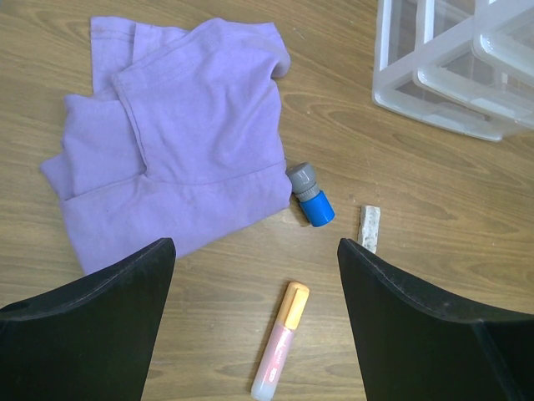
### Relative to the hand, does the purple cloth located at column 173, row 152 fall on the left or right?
left

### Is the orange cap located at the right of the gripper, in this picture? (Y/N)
Y

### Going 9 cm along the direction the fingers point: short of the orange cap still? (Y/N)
N

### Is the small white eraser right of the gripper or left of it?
right

